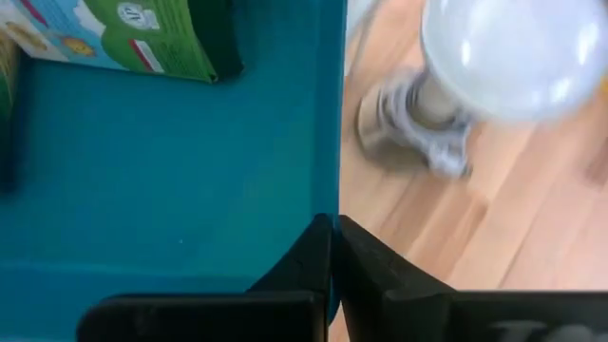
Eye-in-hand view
How far off is the spot at (174,45) from whoever took this picture? Measure in cm. Answer in JSON.
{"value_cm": 14.0}
What's the 3D distance the spot at (587,268) to the spot at (489,191)? Measure in cm. Answer in JSON.
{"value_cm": 11.7}
which one is more distant the spot at (37,48) or the spot at (584,124)
Answer in JSON.
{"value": "spot at (584,124)"}
